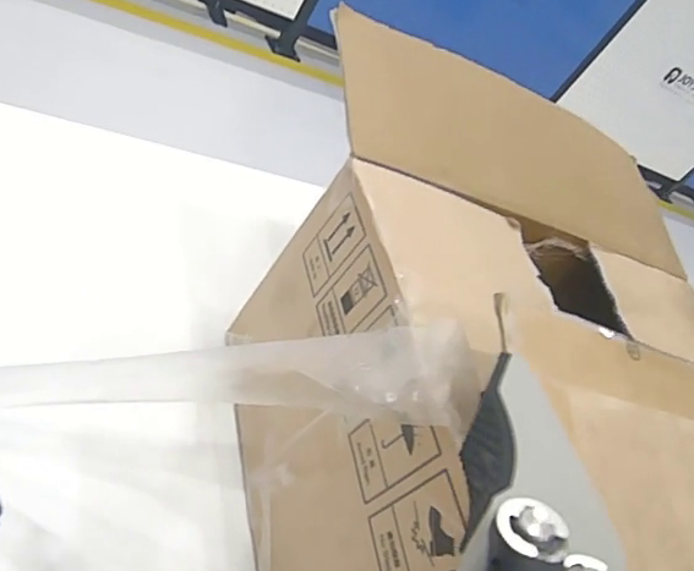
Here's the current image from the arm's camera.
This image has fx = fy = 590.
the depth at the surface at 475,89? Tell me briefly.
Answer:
From the viewpoint of this photo, the surface at 475,89 is 16.6 in away.
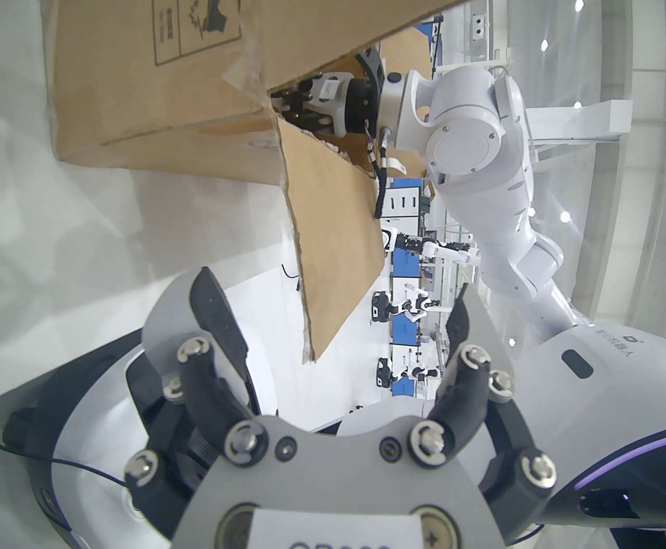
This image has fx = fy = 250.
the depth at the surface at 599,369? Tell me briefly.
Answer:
From the viewpoint of this photo, the surface at 599,369 is 12.6 in away.
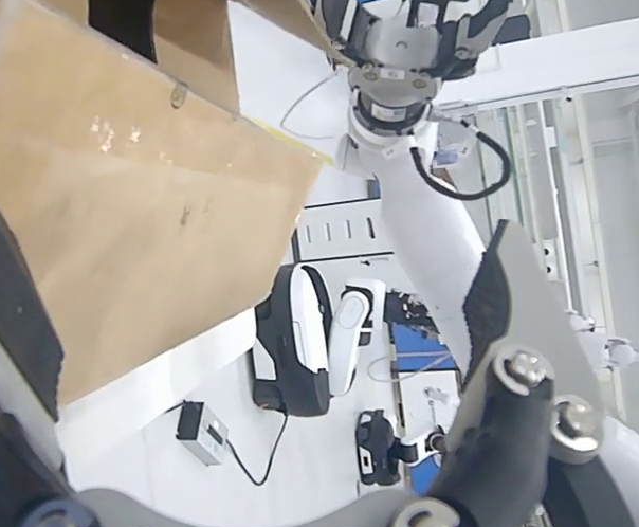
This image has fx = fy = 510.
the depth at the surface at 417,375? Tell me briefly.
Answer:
From the viewpoint of this photo, the surface at 417,375 is 229.8 in away.
